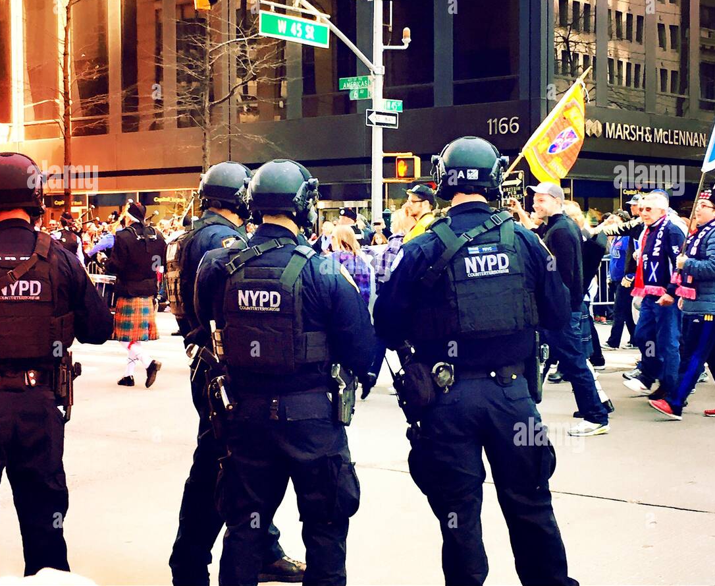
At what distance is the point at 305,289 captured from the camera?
421 centimetres

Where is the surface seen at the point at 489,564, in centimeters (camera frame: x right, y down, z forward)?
(69, 141, 518)

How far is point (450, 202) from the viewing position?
4689mm

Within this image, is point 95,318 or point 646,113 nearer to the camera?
point 95,318

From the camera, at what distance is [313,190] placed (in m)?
4.49

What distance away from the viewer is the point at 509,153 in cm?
2600

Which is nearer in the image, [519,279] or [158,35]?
[519,279]

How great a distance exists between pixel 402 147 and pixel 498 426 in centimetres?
2407

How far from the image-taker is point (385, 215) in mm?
20067

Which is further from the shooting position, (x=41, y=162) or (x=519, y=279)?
(x=41, y=162)

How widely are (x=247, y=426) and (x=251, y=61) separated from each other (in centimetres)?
2900

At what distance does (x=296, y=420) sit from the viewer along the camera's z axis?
4.09 metres

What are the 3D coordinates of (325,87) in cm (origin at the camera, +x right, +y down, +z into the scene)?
(-97, -623, 3030)

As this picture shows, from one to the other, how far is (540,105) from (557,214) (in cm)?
1770

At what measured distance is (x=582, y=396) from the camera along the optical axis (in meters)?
8.42

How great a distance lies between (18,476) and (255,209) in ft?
5.19

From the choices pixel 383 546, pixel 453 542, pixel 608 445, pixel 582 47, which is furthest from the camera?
pixel 582 47

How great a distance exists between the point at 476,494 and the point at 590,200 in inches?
945

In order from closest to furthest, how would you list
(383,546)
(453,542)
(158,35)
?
(453,542), (383,546), (158,35)

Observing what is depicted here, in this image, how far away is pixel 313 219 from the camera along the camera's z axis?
451 cm

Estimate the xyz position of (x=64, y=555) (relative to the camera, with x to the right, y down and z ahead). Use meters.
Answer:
(-1.34, 1.20, 4.56)

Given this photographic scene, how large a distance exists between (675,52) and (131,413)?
24196 millimetres

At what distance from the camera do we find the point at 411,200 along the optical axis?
10558 millimetres
